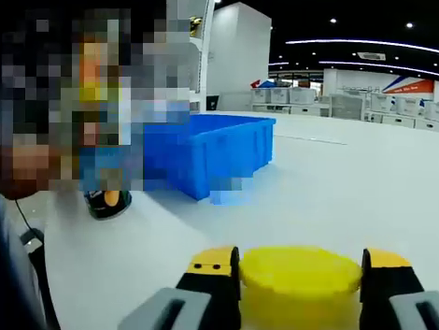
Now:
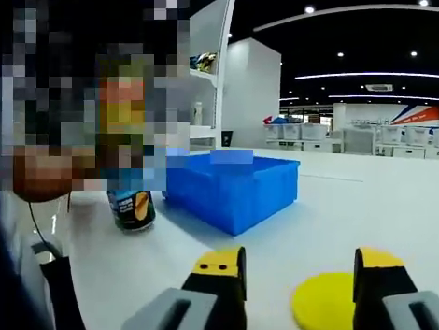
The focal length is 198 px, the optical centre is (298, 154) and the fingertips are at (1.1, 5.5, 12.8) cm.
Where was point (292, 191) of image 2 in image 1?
[267, 151]
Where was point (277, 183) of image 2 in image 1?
[251, 143]
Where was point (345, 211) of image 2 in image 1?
[323, 175]
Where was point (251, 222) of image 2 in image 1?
[220, 186]
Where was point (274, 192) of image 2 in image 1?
[247, 152]
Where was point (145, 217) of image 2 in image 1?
[118, 202]
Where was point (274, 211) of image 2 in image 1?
[246, 173]
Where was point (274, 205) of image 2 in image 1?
[247, 167]
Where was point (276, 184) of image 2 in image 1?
[250, 144]
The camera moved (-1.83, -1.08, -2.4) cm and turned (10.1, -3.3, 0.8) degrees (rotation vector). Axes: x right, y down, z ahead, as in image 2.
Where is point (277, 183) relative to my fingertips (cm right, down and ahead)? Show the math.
In image 1: (251, 143)
Lens distortion: too large to triangulate
Estimated depth ≈ 28.6 cm
Right of the camera = (x - centre x) × depth / focal length = (277 - 298) × 28.6 / 198 = -3.0 cm
Down from the camera = (y - centre y) × depth / focal length = (183 - 154) × 28.6 / 198 = 4.2 cm
From the fingertips = (right, down, depth) - fingertips = (-3.0, 4.2, 28.6) - (1.1, 5.5, 12.8) = (-4.1, -1.3, 15.8) cm
Between the fingers? no
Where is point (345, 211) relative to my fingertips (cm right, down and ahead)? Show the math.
In image 1: (323, 175)
Lens distortion: small
With the camera's turn undone = (323, 175) rotated by (-10.1, 3.3, -0.8) degrees = (336, 211)
Parallax in x = 336 - 345 = -9 px, too small to triangulate
Estimated depth ≈ 30.3 cm
Right of the camera ≈ 7.5 cm
Down from the camera ≈ 9.2 cm
From the fingertips = (right, down, depth) - fingertips = (7.5, 9.2, 30.3) - (1.1, 5.5, 12.8) = (6.4, 3.7, 17.5) cm
Between the fingers? no
